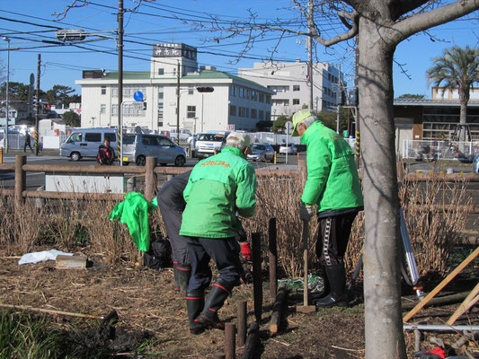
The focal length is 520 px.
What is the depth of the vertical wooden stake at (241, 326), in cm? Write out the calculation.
Endpoints: (242, 300), (241, 347)
Actual size ~ 32.5 cm
Apparent size = sqrt((242 - 241)**2 + (347 - 300)**2) = 47 px
Distance from the camera = focal length * actual size / apparent size = 520 * 32.5 / 47 = 359.6 cm
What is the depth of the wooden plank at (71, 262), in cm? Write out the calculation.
Endpoints: (54, 262), (87, 262)
Actual size ~ 36.5 cm
Apparent size = 87 - 54 = 33 px
Distance from the camera = focal length * actual size / apparent size = 520 * 36.5 / 33 = 575.2 cm
